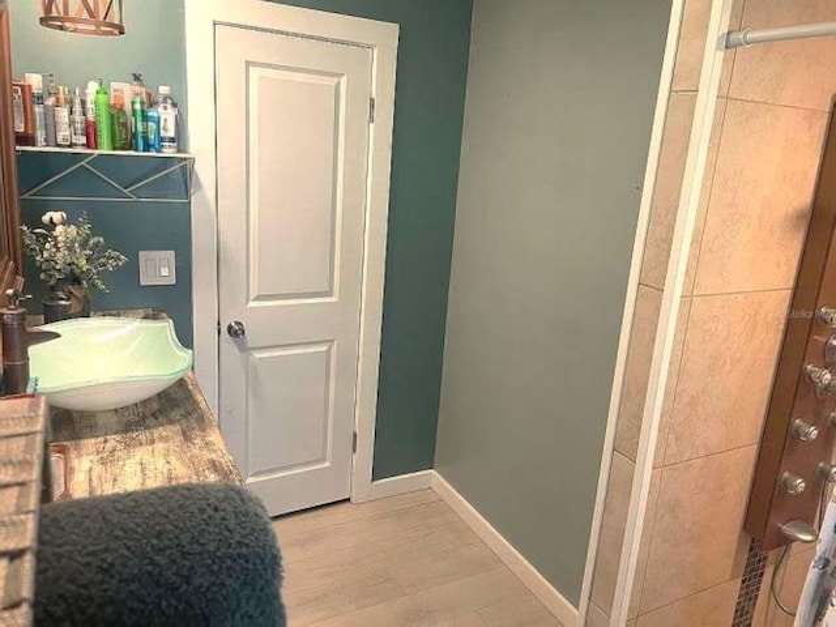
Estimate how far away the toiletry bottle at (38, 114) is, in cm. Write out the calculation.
Edge pixels: (32, 73), (44, 145)
True span ≈ 22.1 cm
Span in pixels = √((44 - 32)² + (145 - 73)²) = 73 px
Focal length ≈ 630 px
Distance from the camera = focal length × true span / span in pixels = 630 × 22.1 / 73 = 190.7 cm
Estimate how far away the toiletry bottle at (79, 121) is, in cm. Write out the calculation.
Edge pixels: (76, 86), (79, 148)
True span ≈ 19.0 cm
Span in pixels = √((79 - 76)² + (148 - 86)²) = 62 px
Distance from the camera = focal length × true span / span in pixels = 630 × 19.0 / 62 = 193.1 cm
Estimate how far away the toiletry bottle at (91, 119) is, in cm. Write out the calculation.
Edge pixels: (91, 80), (90, 148)
True span ≈ 21.1 cm
Span in pixels = √((91 - 90)² + (148 - 80)²) = 68 px
Distance from the camera = focal length × true span / span in pixels = 630 × 21.1 / 68 = 195.5 cm
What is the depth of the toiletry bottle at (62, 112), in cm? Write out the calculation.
Edge pixels: (61, 86), (63, 147)
True span ≈ 18.6 cm
Span in pixels = √((63 - 61)² + (147 - 86)²) = 61 px
Distance from the camera = focal length × true span / span in pixels = 630 × 18.6 / 61 = 192.1 cm
